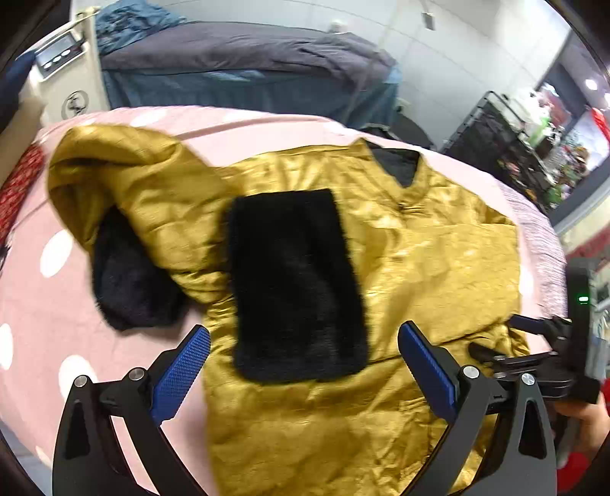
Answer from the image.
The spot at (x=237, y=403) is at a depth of 16 centimetres.
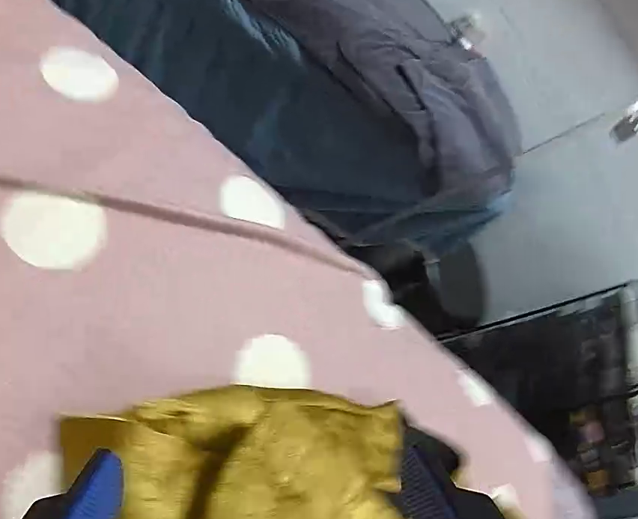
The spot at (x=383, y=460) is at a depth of 32 centimetres.
